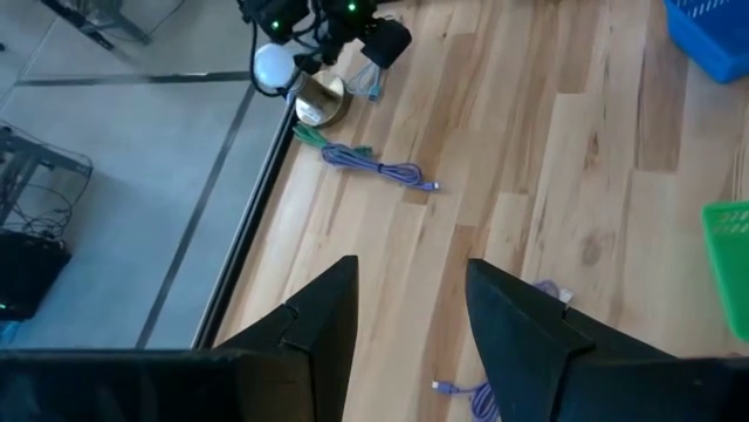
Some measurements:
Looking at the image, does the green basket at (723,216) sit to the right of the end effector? Yes.
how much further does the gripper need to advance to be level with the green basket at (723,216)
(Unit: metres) 0.216
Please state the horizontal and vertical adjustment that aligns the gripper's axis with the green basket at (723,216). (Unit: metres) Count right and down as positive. (0.295, 0.059)
